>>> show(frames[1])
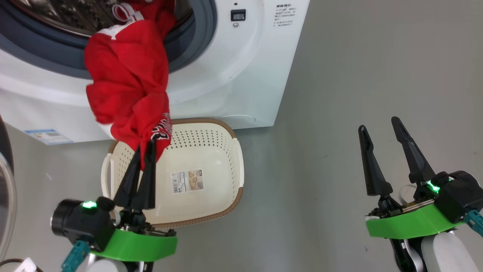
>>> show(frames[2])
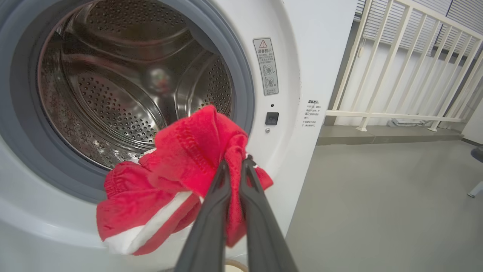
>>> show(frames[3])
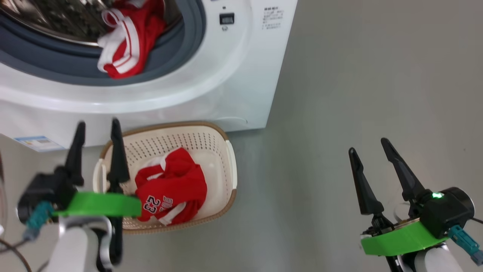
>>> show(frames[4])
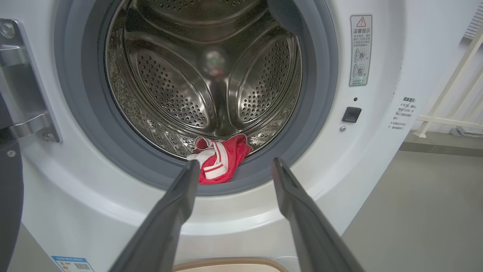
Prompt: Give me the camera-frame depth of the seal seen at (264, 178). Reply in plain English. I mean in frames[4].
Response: The distance between the lens and the seal seen at (264, 178) is 30.0cm.

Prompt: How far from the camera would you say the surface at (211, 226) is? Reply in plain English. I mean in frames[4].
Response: Seen from the camera, the surface at (211, 226) lies at a depth of 33.9cm.

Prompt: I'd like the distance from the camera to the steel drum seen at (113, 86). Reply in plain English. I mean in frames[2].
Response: The steel drum seen at (113, 86) is at a depth of 52.7cm.

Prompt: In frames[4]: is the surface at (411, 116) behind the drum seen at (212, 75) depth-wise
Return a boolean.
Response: false

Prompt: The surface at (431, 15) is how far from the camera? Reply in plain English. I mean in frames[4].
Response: The distance from the camera to the surface at (431, 15) is 18.3cm.

